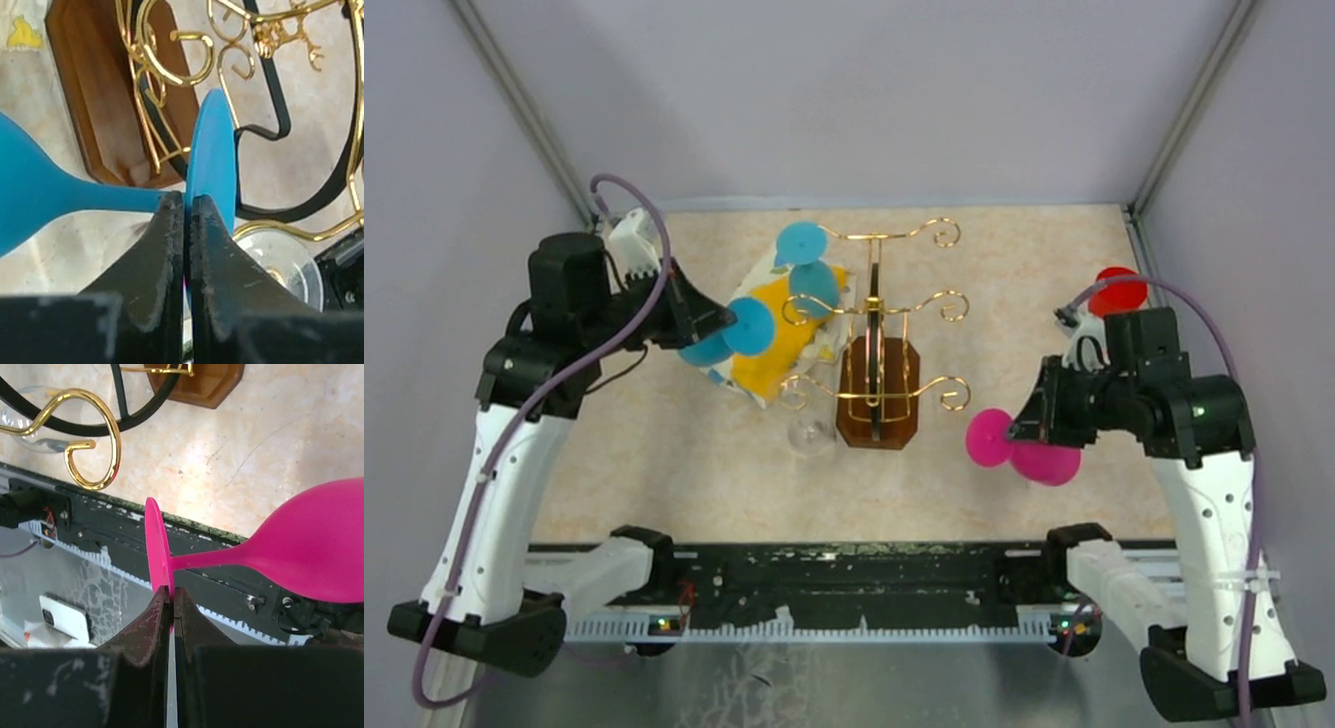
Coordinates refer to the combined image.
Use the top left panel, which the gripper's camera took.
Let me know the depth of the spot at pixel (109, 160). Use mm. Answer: 486 mm
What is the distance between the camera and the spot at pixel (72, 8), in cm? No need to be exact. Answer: 47 cm
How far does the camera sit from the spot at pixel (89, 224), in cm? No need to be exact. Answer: 49 cm
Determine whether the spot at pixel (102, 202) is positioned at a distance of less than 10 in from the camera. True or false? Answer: True
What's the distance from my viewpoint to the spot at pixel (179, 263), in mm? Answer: 101 mm
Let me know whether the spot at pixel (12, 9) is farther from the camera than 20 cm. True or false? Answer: True
